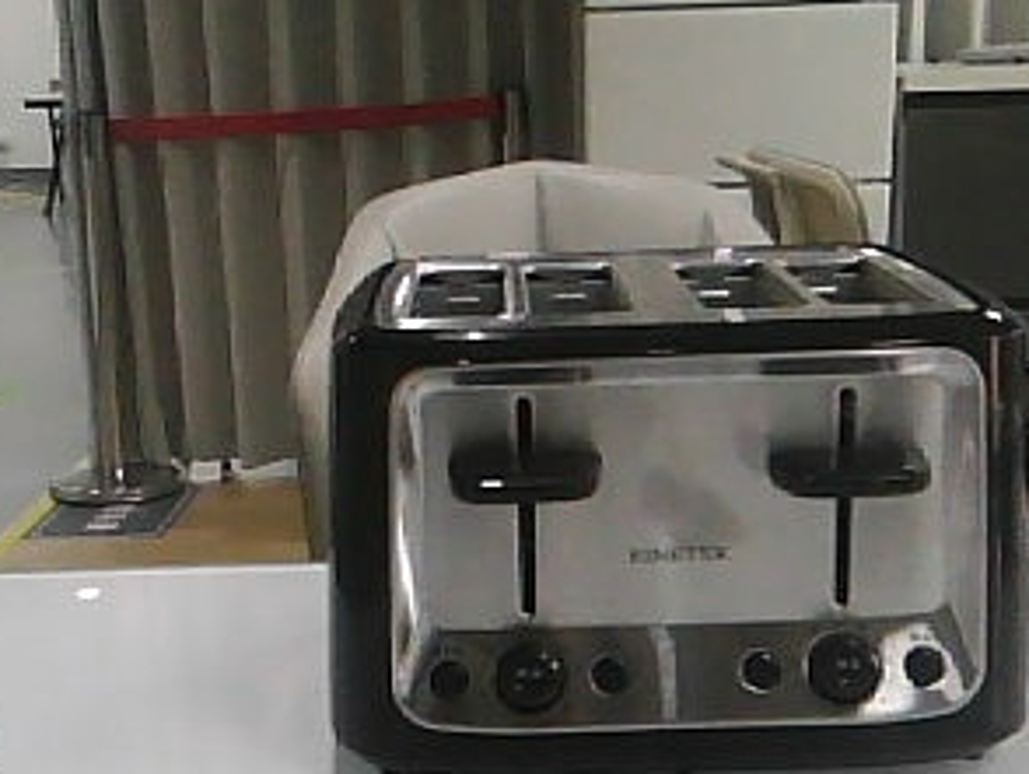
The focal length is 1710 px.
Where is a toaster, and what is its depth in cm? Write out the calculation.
Position in the image: (684, 513)
Endpoints: (330, 518), (1023, 501)
Span in the image = √((1023 - 330)² + (518 - 501)²) = 693 px
True span ≈ 25.3 cm
Distance = focal length × true span / span in the image = 1710 × 25.3 / 693 = 62.4 cm
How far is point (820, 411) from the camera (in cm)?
60.9
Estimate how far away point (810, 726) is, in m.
0.63
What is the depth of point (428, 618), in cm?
63.1
